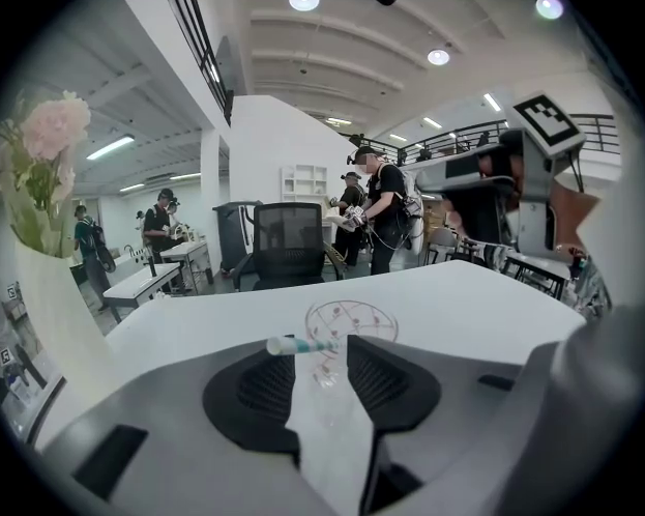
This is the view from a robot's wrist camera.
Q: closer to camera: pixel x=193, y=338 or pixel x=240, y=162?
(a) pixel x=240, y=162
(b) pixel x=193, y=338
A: b
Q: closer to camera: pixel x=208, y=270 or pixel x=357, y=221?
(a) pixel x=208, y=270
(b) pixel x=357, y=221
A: b
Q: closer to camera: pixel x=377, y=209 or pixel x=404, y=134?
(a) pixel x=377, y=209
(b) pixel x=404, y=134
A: a
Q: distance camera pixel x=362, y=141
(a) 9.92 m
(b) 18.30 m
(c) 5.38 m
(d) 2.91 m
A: c
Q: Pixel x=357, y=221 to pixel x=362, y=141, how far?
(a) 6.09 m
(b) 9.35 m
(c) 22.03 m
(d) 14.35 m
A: a
